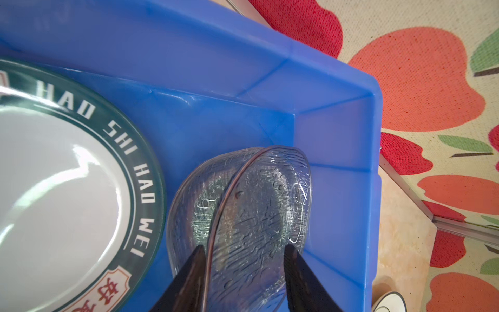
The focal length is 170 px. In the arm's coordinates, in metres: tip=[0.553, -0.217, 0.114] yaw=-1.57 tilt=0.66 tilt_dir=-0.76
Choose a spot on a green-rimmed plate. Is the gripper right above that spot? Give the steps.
Green-rimmed plate: pixel (53, 176)
Spot straight below the gripper: (201, 207)
Gap right in the image ≈ -0.102 m
Gap up in the image ≈ 0.036 m
Image right, in the arm's axes = (cos(yaw), sin(yaw)) = (cos(-1.57), sin(-1.57)) = (0.001, -1.000)
Image up, in the arm's axes = (-sin(yaw), cos(yaw)) = (1.000, 0.001)
Move = gap right × image right + gap up × image up = -0.102 × (0.001, -1.000) + 0.036 × (1.000, 0.001) = (0.036, 0.102) m
Goal = tip + move = (0.553, -0.217) + (0.036, 0.102) = (0.589, -0.115) m
Length of the move = √(0.036² + 0.102²) = 0.108 m
Lined up (within 0.02 m)? 0.108 ≥ 0.02, so no
